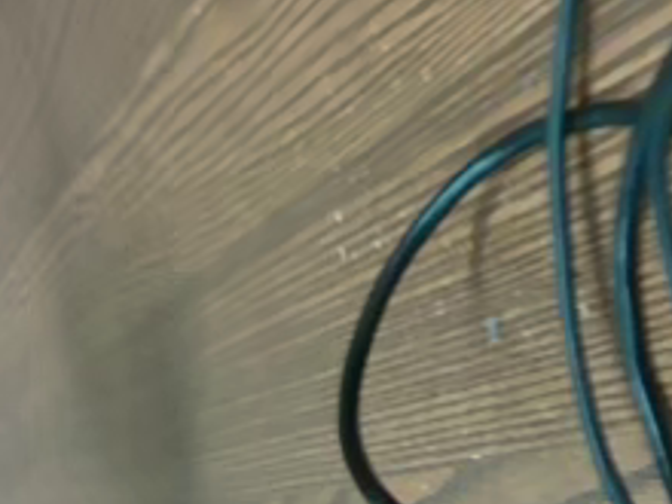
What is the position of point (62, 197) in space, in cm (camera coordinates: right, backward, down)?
(-12.2, -50.2, -2.4)

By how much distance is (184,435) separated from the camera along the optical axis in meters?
0.46

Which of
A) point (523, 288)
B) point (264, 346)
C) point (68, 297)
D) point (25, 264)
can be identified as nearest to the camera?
point (523, 288)

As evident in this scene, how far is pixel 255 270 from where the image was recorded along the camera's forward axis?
35.4cm

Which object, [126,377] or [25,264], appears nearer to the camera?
[126,377]

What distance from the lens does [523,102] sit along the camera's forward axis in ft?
0.72

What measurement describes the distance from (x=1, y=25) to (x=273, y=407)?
24.6 cm

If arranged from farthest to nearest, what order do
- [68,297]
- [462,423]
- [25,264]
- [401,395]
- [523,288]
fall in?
[25,264], [68,297], [401,395], [462,423], [523,288]

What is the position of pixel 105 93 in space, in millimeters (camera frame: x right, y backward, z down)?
(-86, -423, -61)

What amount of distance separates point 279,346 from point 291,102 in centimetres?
9.2

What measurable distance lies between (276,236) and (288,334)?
34 millimetres

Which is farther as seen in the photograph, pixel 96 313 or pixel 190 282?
pixel 96 313

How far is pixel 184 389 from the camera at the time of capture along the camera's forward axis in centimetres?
44.1

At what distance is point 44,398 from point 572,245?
491mm

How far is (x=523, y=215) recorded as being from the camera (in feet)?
0.75

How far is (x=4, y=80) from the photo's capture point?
0.53 meters

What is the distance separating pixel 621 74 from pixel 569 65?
1.3cm

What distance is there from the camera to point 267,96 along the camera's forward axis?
1.032 feet

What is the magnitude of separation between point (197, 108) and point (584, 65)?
0.601 feet

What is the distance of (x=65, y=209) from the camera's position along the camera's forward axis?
0.51 metres

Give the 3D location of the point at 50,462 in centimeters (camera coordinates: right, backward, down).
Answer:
(-17.6, -67.6, 13.6)

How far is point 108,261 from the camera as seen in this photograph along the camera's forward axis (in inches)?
18.63

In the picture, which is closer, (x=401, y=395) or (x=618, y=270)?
(x=618, y=270)
